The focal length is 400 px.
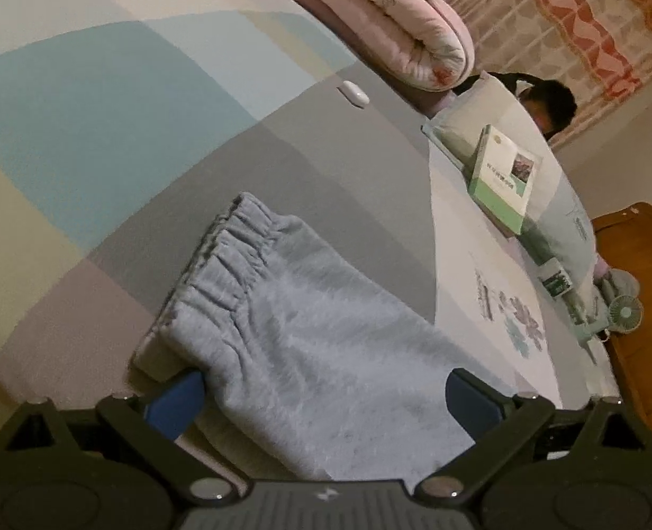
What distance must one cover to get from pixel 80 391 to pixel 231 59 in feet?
1.251

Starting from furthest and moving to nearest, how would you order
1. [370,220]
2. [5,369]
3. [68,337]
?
[370,220]
[68,337]
[5,369]

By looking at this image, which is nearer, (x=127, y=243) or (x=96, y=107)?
(x=127, y=243)

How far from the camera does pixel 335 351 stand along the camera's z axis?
234 millimetres

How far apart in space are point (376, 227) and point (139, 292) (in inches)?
9.81

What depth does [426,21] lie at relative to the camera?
31.76 inches

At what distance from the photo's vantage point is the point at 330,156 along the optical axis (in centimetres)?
40.4

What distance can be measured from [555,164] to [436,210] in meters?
0.653

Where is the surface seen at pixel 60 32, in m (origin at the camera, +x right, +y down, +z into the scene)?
(-0.217, -0.193, 0.224)

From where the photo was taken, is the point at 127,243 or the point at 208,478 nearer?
the point at 208,478

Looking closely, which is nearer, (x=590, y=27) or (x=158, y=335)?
(x=158, y=335)

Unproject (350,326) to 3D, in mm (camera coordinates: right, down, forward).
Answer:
(16, 40, 254)

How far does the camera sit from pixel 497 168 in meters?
0.838

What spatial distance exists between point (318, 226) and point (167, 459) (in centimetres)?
25.5

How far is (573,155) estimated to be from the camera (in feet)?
7.714

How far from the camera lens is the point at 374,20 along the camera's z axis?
2.823 ft

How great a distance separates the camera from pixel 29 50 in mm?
193

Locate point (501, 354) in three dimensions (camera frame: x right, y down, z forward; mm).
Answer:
(213, 107, 435)

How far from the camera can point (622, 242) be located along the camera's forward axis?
4.874 feet

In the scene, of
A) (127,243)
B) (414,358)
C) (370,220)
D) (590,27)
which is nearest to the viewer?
(127,243)

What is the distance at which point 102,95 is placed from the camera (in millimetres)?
224

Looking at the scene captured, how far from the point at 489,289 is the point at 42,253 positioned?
21.16 inches

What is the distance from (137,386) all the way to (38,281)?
6.4 centimetres
